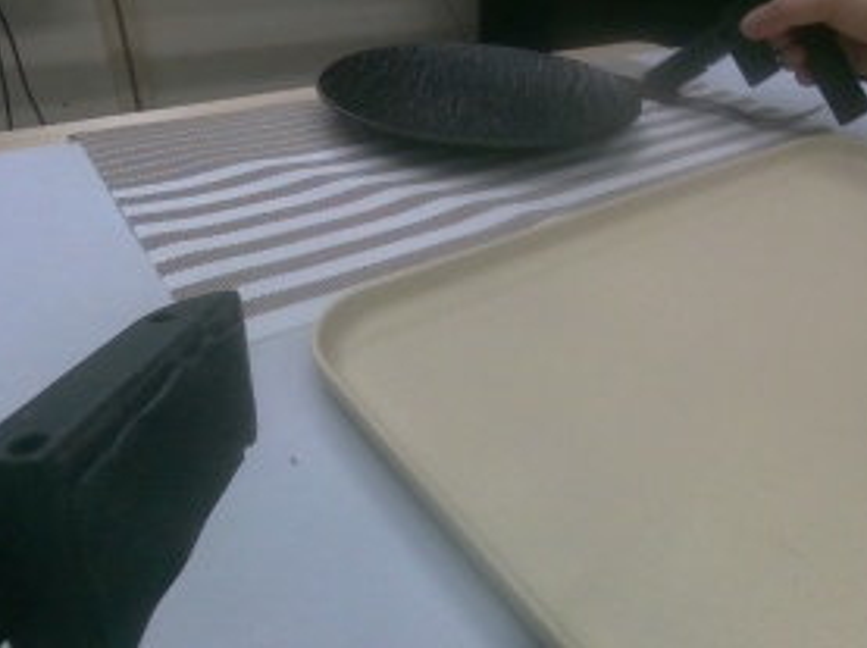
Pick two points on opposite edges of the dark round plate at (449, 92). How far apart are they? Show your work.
Actual size ≈ 20.4 cm
Opposite edges: (317, 86), (639, 105)
Size in pixels = √((639 - 317)² + (105 - 86)²) = 323 px
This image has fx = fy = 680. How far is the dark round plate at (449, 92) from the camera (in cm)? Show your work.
Depth = focal length · actual size / size in pixels = 680 · 20.4 / 323 = 42.9 cm
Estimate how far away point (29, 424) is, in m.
0.060
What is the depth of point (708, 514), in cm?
18.9
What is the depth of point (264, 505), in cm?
18.5
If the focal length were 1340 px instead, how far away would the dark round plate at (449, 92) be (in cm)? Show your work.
Depth = focal length · actual size / size in pixels = 1340 · 20.4 / 323 = 84.6 cm
